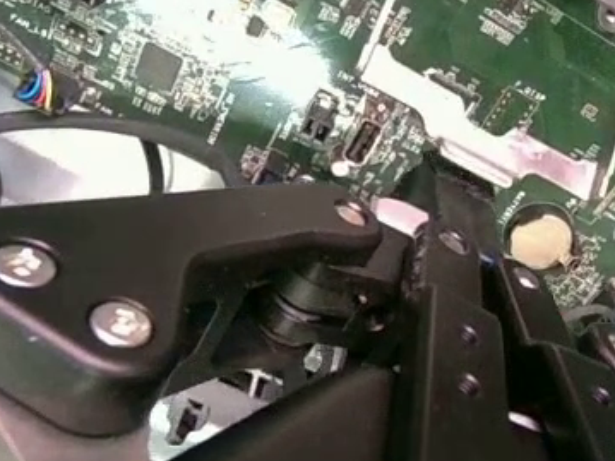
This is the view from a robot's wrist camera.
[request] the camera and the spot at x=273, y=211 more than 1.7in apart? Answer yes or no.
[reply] yes
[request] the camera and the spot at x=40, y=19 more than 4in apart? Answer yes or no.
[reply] yes
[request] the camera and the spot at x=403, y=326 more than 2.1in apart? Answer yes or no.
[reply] yes
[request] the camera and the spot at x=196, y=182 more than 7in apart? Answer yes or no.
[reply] yes
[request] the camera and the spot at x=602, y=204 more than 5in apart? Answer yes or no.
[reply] yes
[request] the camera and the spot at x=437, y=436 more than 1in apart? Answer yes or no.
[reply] yes
